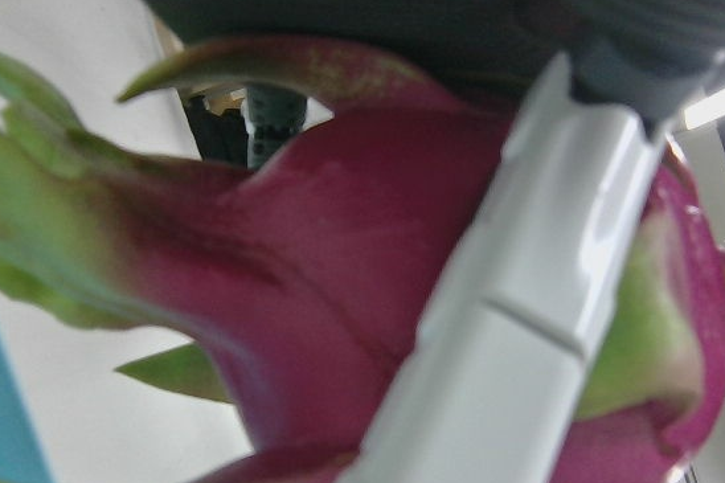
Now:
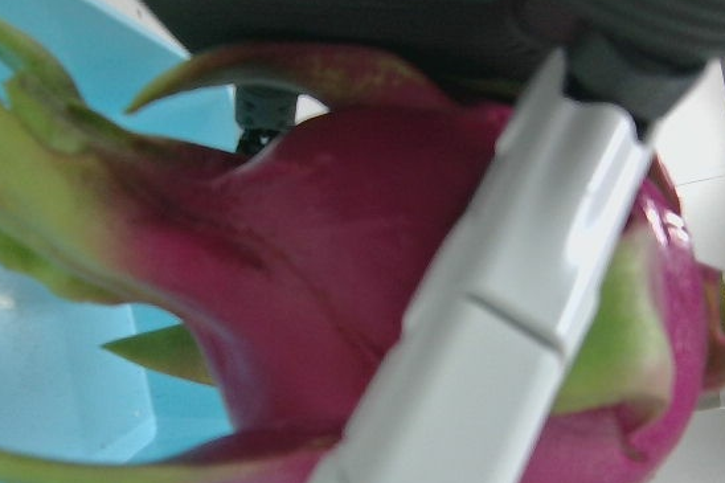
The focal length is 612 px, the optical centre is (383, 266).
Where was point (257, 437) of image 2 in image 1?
on the gripper
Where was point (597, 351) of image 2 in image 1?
moved
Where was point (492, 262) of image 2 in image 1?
moved
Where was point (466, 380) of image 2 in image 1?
moved
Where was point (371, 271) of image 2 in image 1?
moved
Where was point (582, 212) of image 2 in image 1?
moved
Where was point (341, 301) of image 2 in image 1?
moved
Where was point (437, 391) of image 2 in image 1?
moved
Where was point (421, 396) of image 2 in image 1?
moved
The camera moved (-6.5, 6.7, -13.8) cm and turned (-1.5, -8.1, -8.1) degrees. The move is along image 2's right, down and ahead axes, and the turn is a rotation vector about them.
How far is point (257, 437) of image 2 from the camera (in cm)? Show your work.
Match in image 1: it moves with the camera, so can't triangulate
Depth ≈ 10.3 cm
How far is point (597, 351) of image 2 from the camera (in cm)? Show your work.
Match in image 1: it moved, so can't triangulate
Depth ≈ 8.4 cm
